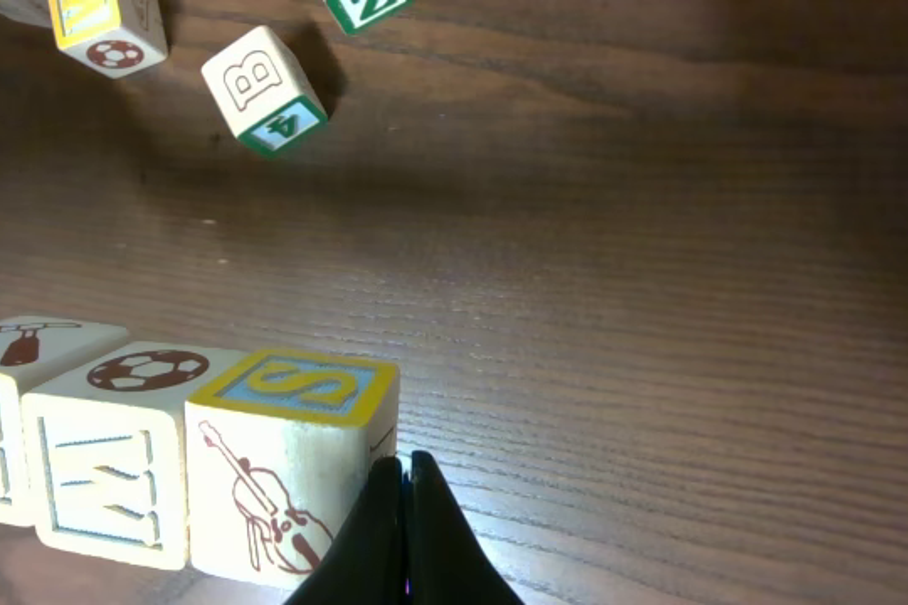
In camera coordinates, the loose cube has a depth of one hundred eighty-seven millimetres.
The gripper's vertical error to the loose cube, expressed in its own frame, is sixty millimetres up.
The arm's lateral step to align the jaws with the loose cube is forty-three millimetres left.
